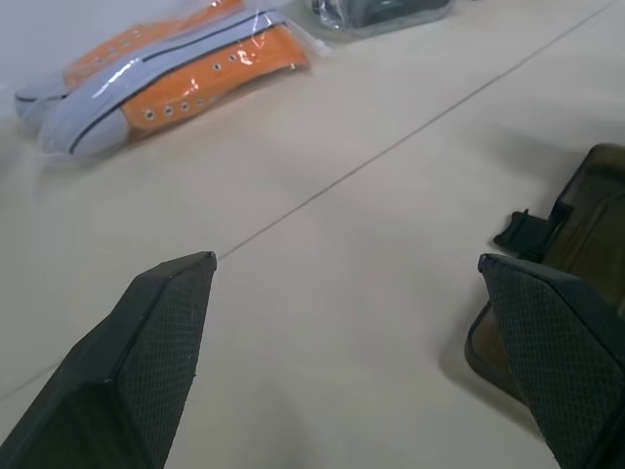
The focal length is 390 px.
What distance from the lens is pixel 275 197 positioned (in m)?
0.284

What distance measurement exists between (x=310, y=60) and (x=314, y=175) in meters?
0.188

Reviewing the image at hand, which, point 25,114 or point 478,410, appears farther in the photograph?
point 25,114

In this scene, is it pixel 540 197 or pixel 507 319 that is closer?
pixel 507 319

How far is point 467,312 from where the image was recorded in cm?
20.0

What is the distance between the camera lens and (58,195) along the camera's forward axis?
0.330 m

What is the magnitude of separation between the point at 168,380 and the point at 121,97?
0.320m

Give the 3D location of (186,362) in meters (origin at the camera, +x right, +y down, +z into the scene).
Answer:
(-0.025, 0.025, 0.077)

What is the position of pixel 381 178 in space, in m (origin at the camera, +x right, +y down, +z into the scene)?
(0.051, -0.042, 0.282)

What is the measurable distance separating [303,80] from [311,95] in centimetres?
3.4

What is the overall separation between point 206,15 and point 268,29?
0.067m

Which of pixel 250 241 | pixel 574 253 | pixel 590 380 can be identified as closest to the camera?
pixel 590 380

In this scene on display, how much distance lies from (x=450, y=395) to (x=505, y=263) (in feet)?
0.348

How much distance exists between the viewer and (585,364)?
6.3 cm

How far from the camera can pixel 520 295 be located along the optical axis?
0.083 meters

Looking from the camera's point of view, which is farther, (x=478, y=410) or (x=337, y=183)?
(x=337, y=183)

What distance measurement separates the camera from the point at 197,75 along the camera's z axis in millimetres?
345

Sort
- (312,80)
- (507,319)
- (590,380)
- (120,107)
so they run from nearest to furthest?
1. (590,380)
2. (507,319)
3. (120,107)
4. (312,80)

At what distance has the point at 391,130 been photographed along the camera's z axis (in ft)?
1.058

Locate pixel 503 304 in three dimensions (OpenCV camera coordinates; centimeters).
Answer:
(4.5, 1.6, 9.1)

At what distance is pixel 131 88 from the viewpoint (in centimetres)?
32.4

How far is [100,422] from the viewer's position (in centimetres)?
5.5

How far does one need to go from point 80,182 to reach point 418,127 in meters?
0.297
